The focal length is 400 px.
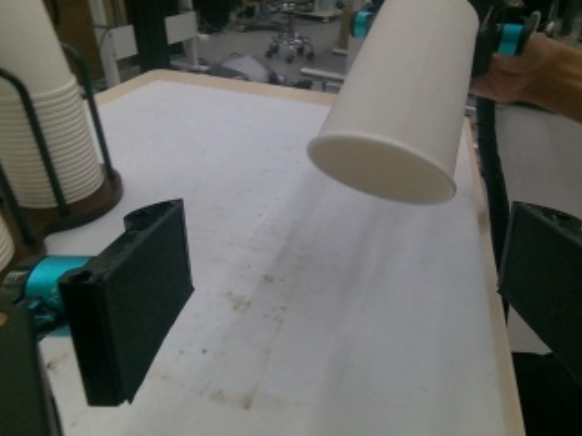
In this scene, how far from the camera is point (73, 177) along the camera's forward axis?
1.122 ft

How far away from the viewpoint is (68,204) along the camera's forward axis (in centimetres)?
34.7

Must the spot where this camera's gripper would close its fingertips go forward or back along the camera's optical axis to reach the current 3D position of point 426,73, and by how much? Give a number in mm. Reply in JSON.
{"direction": "forward", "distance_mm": 54}

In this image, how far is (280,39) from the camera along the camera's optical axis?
327.1cm

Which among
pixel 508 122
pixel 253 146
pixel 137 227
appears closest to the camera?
pixel 137 227

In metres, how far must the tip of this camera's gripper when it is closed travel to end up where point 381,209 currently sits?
0.28

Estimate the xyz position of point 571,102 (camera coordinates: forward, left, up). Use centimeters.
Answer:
(32.2, -23.9, 9.8)

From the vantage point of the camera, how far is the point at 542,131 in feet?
7.96

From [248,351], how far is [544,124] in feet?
9.65

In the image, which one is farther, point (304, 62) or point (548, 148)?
point (304, 62)

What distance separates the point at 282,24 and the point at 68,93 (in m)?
3.86

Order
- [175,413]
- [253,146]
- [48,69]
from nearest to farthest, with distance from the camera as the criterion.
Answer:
[175,413] < [48,69] < [253,146]

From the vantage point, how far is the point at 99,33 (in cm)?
206.8

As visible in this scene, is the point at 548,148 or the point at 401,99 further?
the point at 548,148

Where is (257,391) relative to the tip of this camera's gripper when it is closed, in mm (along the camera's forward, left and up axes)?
(115, 34, -93)

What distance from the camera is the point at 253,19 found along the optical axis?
12.423ft

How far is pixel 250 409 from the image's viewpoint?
218 mm

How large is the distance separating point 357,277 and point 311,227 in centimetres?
6.9

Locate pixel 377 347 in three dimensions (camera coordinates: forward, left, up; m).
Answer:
(0.255, -0.057, -0.085)

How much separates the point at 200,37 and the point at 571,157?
2.79m

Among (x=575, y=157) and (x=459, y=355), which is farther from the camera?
(x=575, y=157)

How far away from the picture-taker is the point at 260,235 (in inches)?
13.55

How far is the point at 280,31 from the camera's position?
3708mm

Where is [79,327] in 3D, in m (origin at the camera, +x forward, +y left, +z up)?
(0.067, 0.035, -0.018)

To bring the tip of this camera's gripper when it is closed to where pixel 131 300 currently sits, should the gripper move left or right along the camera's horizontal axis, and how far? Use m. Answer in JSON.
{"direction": "left", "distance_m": 0.044}

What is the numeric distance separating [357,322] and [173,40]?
2.52m

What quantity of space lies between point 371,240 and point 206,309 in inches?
6.04
